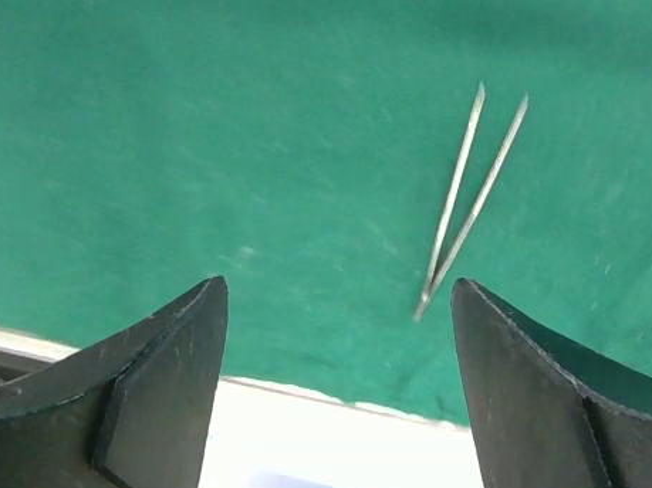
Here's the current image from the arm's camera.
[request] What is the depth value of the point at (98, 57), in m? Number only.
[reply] 0.241
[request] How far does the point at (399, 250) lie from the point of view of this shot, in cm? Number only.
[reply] 27.8
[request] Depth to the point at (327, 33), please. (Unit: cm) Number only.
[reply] 21.4
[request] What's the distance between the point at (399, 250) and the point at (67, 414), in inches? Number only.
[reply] 8.8
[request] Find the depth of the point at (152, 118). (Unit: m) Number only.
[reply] 0.256
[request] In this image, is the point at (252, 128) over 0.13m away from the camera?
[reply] Yes.
